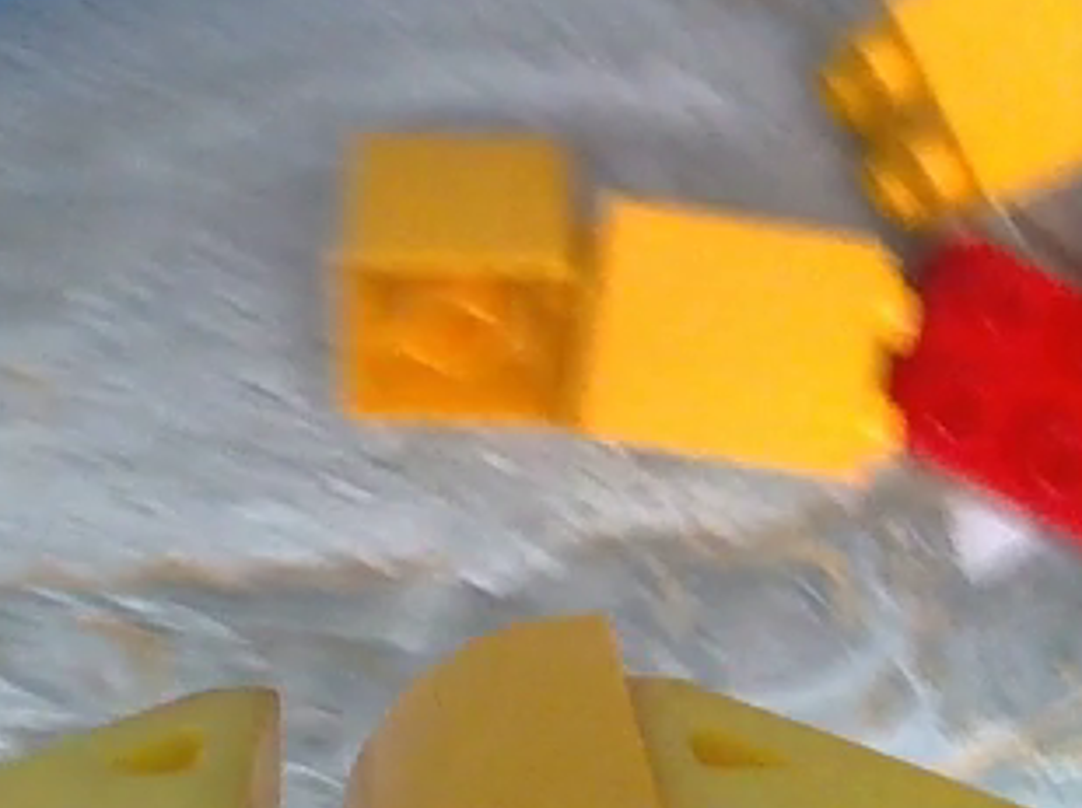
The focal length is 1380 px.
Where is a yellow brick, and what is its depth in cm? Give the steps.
Position in the image: (456, 253)
Edges: (455, 138), (455, 421)
Size in the image = 421 − 138 = 283 px
Real size ≈ 4.1 cm
Distance = focal length × real size ÷ size in the image = 1380 × 4.1 ÷ 283 = 20.0 cm
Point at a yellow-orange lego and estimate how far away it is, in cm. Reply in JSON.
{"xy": [1048, 50], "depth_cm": 18.4}
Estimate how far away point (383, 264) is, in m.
0.183
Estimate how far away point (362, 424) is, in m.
0.210
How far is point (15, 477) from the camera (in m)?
0.209
